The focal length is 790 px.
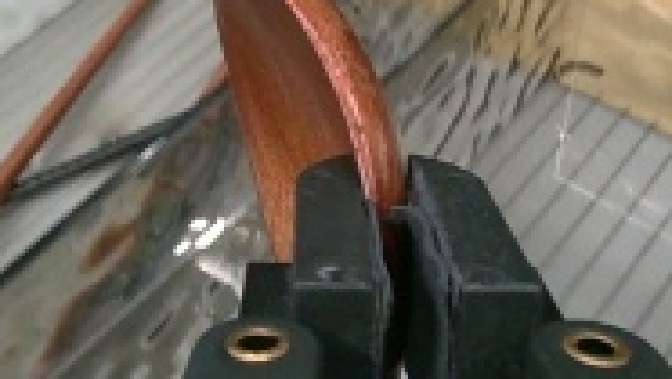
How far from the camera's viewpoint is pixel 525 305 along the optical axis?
0.07m

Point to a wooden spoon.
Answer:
(308,99)

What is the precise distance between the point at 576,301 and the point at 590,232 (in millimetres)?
25

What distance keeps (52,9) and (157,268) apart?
174 millimetres

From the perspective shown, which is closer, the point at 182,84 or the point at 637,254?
the point at 637,254

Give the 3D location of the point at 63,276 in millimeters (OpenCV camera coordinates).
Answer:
(-59, 19, 166)

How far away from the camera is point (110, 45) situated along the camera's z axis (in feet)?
0.97

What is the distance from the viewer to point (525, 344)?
0.243 feet

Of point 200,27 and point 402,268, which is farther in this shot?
point 200,27

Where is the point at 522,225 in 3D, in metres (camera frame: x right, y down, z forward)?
(0.057, 0.011, 0.244)

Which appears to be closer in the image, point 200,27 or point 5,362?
point 5,362

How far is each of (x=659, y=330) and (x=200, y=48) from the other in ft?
0.61

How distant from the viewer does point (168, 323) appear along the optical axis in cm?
16.7

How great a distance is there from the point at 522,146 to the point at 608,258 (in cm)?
4.8

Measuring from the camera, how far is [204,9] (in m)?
0.31

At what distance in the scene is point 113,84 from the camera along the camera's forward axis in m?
0.29

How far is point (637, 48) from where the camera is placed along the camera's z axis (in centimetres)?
25.7

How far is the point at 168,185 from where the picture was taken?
18.0cm
